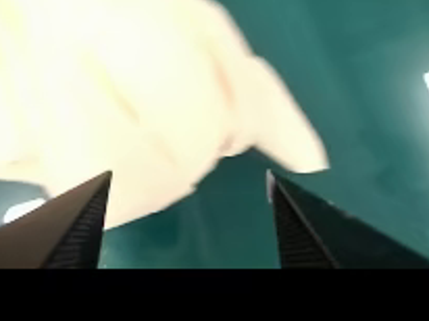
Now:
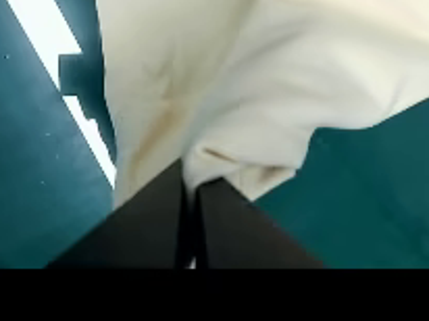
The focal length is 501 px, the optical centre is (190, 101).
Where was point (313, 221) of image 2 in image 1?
out of view
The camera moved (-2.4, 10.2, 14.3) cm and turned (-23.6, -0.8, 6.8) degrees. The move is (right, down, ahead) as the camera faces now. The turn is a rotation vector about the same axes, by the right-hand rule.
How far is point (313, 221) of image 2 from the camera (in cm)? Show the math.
In image 1: out of view, so can't triangulate
Depth by eye ≈ 33.3 cm
